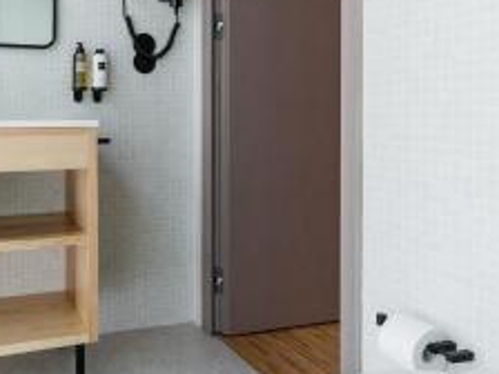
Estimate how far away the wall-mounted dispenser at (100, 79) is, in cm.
214.5
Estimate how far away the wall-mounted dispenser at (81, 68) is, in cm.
213.5
